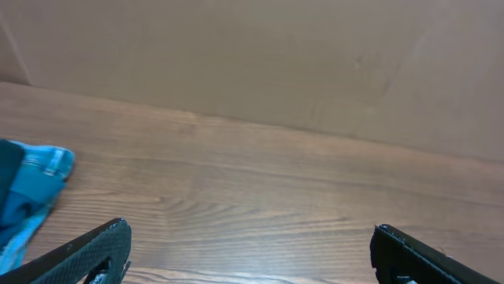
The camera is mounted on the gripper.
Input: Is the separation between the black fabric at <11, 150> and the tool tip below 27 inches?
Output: Yes.
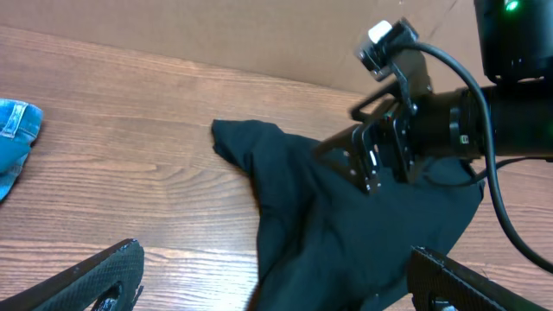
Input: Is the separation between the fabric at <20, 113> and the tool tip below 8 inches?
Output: No.
